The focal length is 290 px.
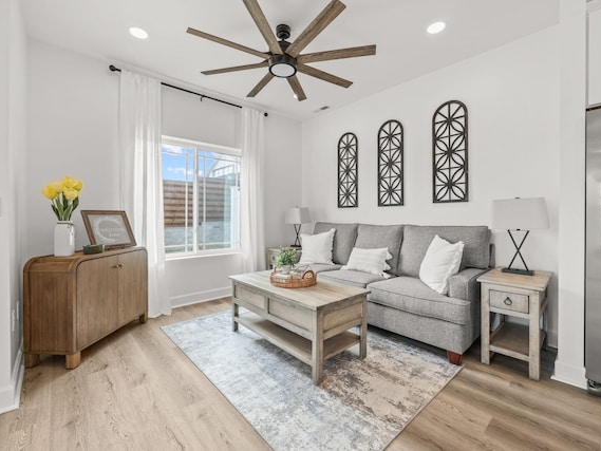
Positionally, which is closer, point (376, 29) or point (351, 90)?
point (376, 29)

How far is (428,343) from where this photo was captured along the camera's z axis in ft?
8.11

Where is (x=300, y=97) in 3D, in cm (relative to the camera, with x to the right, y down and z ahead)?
(0, -132, 296)

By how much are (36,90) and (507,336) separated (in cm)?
493

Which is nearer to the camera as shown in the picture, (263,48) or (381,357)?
(381,357)

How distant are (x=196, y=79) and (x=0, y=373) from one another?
3284 millimetres

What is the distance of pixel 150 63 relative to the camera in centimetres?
318

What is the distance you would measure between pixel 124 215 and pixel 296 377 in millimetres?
2437

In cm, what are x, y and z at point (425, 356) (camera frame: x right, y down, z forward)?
(106, 111, 243)

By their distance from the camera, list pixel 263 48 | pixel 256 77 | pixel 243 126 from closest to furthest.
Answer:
1. pixel 263 48
2. pixel 256 77
3. pixel 243 126

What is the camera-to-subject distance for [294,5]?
225 centimetres

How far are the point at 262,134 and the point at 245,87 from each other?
836 mm

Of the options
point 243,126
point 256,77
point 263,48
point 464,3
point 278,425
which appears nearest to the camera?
point 278,425

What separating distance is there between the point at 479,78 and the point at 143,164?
150 inches

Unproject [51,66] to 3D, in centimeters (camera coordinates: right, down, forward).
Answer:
(-251, -161, 289)

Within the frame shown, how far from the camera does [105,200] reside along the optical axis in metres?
3.19

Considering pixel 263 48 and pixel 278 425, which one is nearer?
pixel 278 425

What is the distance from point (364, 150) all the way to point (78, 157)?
3471 mm

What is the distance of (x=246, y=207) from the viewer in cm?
431

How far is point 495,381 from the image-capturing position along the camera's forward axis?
6.73 ft

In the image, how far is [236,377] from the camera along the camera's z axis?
6.98 feet

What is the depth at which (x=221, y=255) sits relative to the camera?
4.17m

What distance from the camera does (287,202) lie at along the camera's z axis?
4.95 meters
